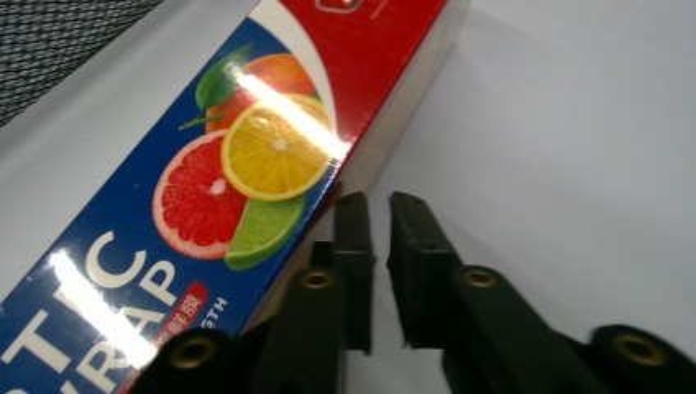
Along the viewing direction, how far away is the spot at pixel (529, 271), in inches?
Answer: I'd estimate 5.0 inches.
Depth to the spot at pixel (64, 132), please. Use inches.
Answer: Roughly 6.1 inches from the viewpoint.
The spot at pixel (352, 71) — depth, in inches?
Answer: The depth is 3.8 inches.
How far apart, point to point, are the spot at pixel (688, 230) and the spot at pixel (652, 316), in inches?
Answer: Straight line: 1.4 inches.
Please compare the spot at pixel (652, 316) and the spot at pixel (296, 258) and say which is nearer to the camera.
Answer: That would be the spot at pixel (296, 258).
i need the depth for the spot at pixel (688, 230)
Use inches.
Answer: 5.1 inches from the camera.
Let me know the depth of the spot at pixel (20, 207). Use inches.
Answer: It's roughly 5.7 inches from the lens.
